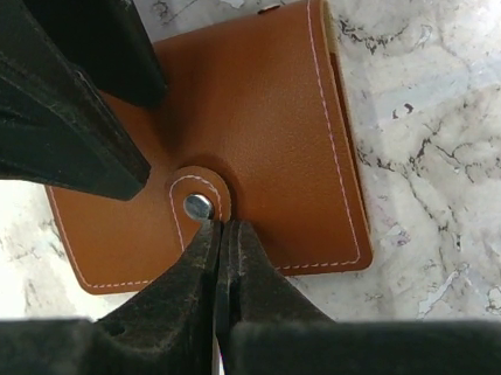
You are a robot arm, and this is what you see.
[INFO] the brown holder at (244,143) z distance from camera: 14cm.
